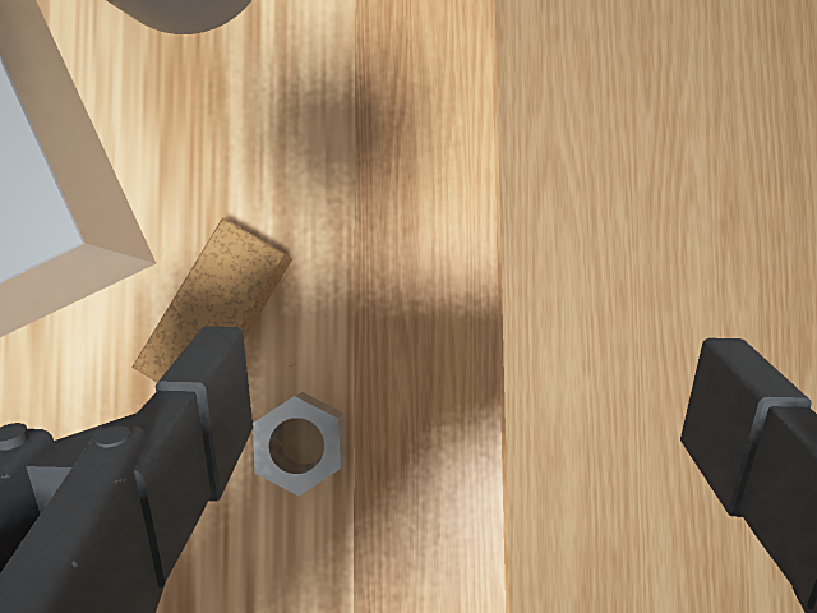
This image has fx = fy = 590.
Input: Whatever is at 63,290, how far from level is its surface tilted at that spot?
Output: 90 deg
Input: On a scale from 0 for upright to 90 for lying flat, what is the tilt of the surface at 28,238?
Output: 90 deg
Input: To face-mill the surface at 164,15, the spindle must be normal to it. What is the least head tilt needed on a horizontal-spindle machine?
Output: 9 deg
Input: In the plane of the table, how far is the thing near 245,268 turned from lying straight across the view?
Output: 60 deg
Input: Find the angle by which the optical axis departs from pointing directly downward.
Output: 3 deg
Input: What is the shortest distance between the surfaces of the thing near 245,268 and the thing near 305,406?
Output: 23mm
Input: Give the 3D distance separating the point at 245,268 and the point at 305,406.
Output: 57mm
